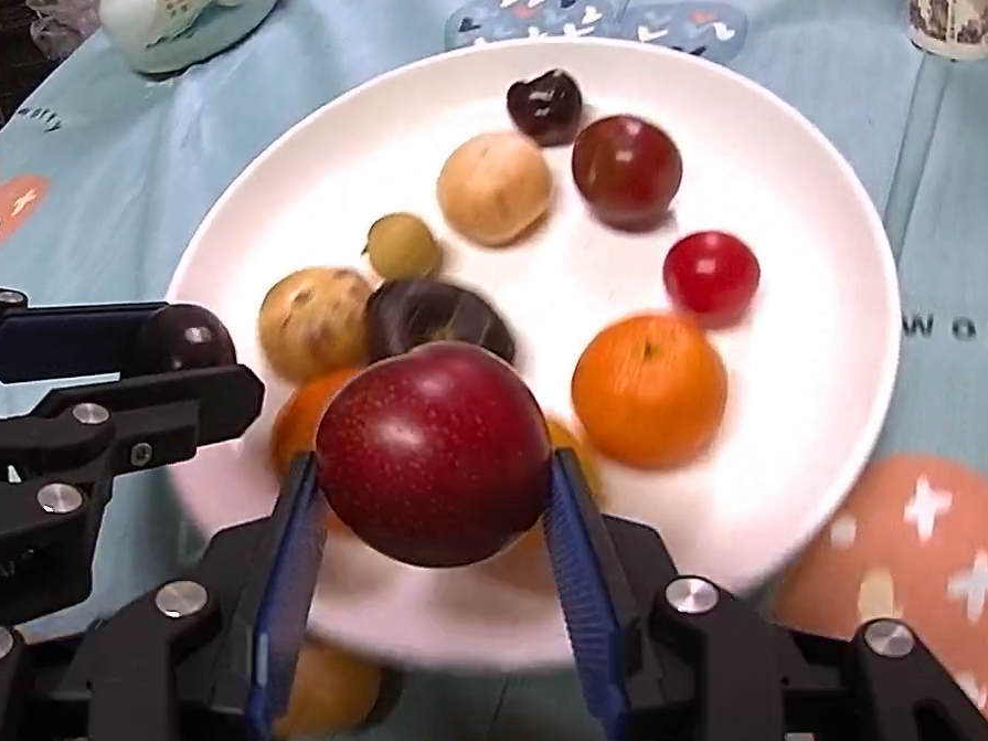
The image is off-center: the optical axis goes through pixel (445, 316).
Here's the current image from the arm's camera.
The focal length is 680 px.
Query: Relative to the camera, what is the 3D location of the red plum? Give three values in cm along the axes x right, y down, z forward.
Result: (0.0, 2.3, 9.8)
